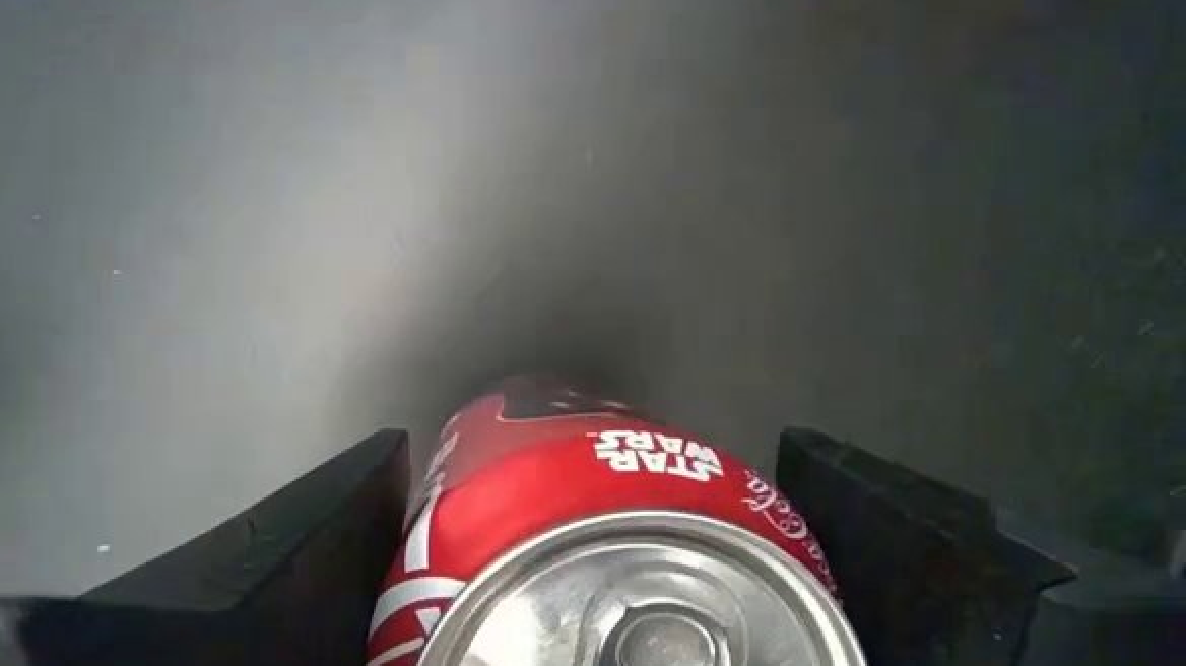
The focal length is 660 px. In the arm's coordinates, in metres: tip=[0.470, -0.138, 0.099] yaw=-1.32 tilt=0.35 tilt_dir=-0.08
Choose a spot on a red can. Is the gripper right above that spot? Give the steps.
Red can: at (598, 569)
Where the gripper would land: (602, 463)
Gap right in the image ~ -0.008 m
Gap up in the image ~ -0.004 m
Image right, in the arm's axes = (cos(yaw), sin(yaw)) = (cos(-1.32), sin(-1.32)) = (0.248, -0.969)
Image up, in the arm's axes = (-sin(yaw), cos(yaw)) = (0.969, 0.248)
Move = gap right * image right + gap up * image up = -0.008 * (0.248, -0.969) + (-0.004) * (0.969, 0.248) = (-0.006, 0.007) m
New position = tip + move = (0.470, -0.138) + (-0.006, 0.007) = (0.464, -0.131) m
Length of the move = sqrt((-0.006)**2 + 0.007**2) = 0.009 m
Lined up (within 0.02 m)? 0.009 < 0.02, so yes
